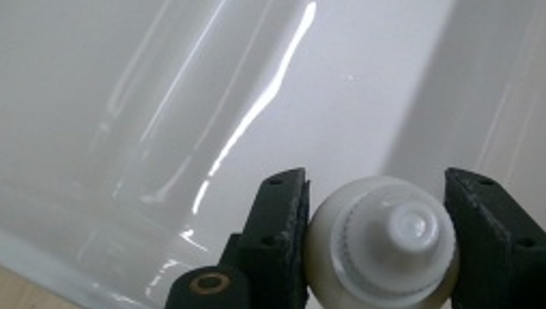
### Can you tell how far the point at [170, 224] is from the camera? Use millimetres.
219 mm.

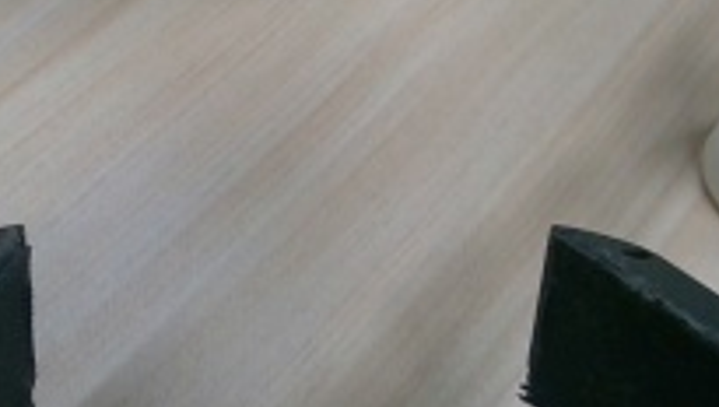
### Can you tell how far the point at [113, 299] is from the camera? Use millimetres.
125 mm.

